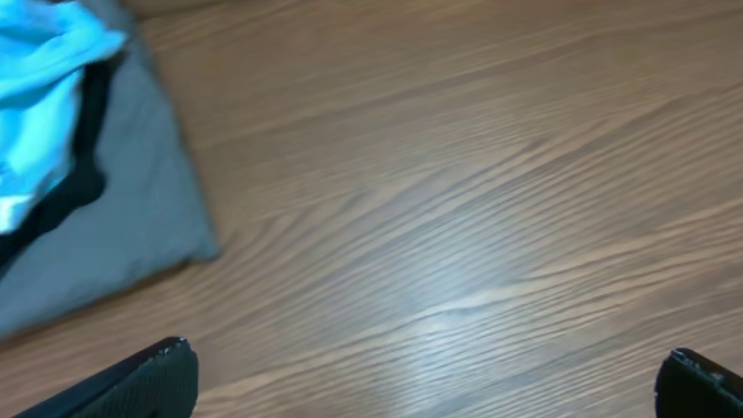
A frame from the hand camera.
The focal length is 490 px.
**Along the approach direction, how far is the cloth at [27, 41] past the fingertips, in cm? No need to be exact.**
28 centimetres.

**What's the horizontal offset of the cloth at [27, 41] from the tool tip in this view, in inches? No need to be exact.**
Left by 11 inches.

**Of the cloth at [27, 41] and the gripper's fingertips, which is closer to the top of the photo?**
The cloth at [27, 41].

